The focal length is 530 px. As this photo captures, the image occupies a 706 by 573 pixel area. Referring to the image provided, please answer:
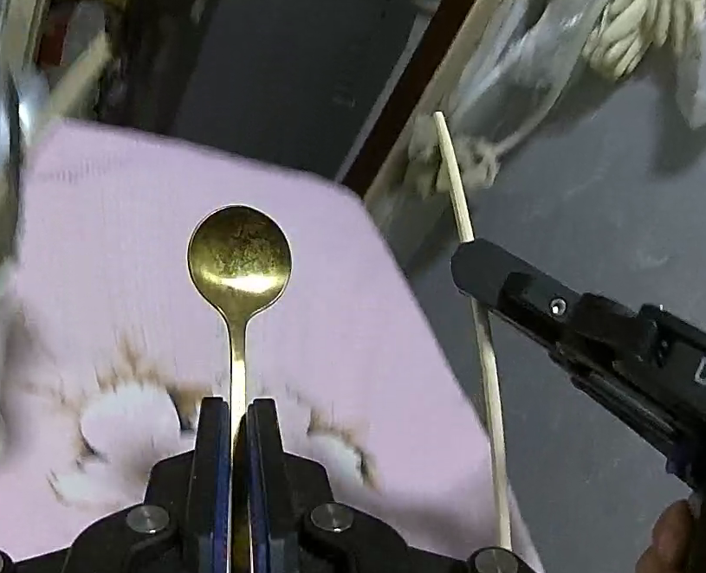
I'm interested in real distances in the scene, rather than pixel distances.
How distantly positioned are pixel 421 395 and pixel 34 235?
296 millimetres

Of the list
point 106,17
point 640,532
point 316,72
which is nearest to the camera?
point 640,532

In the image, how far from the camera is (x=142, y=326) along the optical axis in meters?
0.30

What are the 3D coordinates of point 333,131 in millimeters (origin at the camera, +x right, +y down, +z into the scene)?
(-43, -399, 1348)

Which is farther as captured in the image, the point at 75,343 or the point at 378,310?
the point at 378,310

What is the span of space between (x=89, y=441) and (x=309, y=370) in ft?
0.51

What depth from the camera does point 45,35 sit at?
1.24 metres

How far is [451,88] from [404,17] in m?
0.41

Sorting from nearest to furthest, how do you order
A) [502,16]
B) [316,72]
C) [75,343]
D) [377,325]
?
1. [75,343]
2. [377,325]
3. [502,16]
4. [316,72]

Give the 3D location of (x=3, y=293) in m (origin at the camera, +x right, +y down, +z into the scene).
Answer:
(-0.099, 0.003, 0.129)

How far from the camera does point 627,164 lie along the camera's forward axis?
0.75 m

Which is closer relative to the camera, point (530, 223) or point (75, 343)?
point (75, 343)

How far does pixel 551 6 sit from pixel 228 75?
699 millimetres

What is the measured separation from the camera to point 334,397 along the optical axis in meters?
0.35

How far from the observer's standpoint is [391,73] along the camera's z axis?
1297mm

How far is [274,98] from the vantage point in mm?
1190

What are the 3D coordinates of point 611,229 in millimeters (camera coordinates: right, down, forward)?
(412, -84, 770)

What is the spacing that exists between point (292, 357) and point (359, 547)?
0.922ft

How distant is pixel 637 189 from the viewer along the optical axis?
73.4 centimetres

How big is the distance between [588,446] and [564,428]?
0.182 ft

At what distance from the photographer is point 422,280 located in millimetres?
1125

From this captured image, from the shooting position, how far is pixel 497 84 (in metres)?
0.77

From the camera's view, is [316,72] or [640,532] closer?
[640,532]
